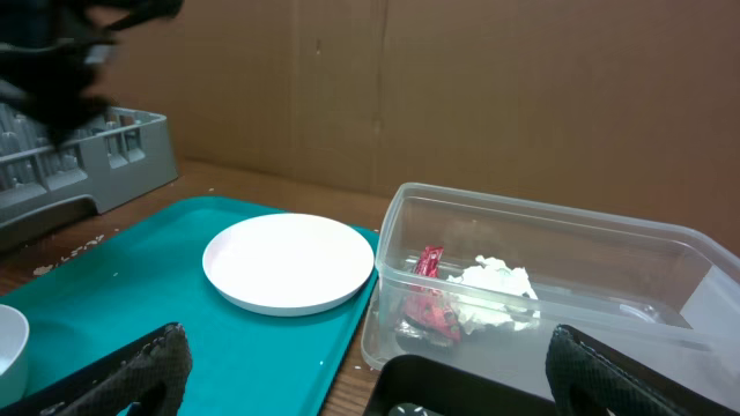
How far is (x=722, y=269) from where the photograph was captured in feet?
1.099

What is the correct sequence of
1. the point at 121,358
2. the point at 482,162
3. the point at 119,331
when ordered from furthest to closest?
the point at 482,162 > the point at 119,331 > the point at 121,358

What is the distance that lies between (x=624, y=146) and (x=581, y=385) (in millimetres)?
550

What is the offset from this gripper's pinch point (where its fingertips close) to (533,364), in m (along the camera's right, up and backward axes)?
(0.123, -0.081, -0.179)

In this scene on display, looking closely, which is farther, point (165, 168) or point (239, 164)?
point (239, 164)

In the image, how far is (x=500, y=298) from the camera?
256 millimetres

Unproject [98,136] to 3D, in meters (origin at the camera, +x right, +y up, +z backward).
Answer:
(-0.351, 0.091, -0.487)

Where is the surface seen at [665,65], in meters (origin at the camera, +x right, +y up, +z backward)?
(0.376, 0.178, -0.467)

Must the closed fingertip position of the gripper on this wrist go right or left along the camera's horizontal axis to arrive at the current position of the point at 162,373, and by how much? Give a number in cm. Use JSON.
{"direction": "left", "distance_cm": 4.5}

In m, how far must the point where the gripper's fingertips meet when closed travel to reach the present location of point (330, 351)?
0.250

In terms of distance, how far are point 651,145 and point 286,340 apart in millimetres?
532

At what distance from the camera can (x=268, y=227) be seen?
0.477m

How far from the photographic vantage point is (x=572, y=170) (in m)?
0.547

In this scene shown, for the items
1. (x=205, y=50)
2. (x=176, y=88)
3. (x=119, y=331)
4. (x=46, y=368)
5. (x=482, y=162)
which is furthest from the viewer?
(x=176, y=88)

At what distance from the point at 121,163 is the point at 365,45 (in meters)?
0.391

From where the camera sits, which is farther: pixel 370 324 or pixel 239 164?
pixel 239 164

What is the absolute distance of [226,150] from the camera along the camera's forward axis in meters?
0.699

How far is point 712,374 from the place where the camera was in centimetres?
24.6

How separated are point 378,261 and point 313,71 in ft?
1.349

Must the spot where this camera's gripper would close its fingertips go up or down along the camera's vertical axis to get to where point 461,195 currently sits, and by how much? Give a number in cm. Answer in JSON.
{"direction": "up", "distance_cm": 4.7}

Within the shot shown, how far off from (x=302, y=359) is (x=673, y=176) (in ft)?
1.796

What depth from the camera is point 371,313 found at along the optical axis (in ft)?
1.194

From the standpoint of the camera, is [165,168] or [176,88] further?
[176,88]

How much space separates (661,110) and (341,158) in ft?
1.506

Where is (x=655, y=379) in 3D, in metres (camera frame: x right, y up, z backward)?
(0.051, -0.030, -0.065)

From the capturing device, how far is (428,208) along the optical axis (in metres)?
0.426

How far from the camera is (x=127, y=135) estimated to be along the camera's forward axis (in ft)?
1.762
